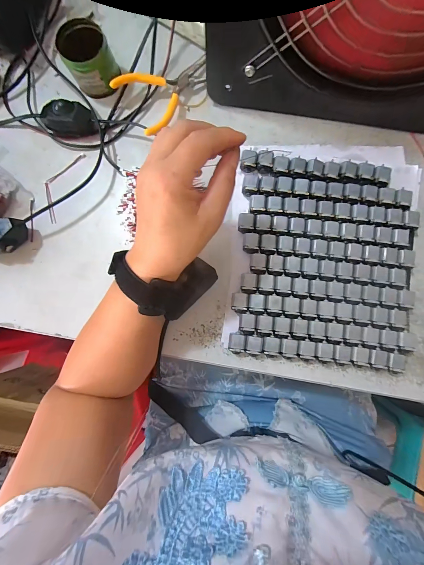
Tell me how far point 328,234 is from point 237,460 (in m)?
0.248

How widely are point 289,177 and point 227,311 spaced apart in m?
0.177

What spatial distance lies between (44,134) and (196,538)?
444 mm

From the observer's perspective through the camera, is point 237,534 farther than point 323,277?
No

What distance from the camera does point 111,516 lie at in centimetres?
15.7

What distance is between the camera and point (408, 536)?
0.569 feet

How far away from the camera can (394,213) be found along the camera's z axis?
305mm

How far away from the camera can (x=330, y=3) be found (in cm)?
22.3

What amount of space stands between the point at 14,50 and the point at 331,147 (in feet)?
1.404

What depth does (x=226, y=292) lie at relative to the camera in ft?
1.048

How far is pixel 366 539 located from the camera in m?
0.173

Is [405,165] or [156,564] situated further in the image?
[405,165]

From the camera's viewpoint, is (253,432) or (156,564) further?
(253,432)

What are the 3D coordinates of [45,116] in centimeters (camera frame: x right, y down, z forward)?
(-20.3, -20.2, 32.1)

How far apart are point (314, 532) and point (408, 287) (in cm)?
26.4

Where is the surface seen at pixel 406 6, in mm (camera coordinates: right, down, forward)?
(159, -226, 216)

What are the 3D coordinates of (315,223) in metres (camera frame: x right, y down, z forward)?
(0.121, -0.069, 0.309)

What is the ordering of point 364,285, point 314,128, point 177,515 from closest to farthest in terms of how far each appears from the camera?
point 177,515 → point 364,285 → point 314,128

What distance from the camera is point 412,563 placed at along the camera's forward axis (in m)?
0.165

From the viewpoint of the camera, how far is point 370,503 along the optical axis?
192 millimetres

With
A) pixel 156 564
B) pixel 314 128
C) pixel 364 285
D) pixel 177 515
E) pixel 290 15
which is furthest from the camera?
pixel 314 128

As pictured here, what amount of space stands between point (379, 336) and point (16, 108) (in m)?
0.534

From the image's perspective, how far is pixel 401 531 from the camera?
0.176m
